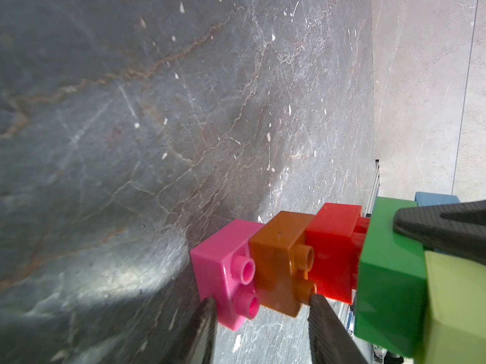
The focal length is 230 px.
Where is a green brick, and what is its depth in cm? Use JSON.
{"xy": [397, 251], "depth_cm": 7.5}
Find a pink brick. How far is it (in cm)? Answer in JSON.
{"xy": [221, 259], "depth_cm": 8.0}
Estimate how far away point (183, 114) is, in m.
0.08
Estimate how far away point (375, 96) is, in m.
0.58
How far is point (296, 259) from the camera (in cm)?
8.3
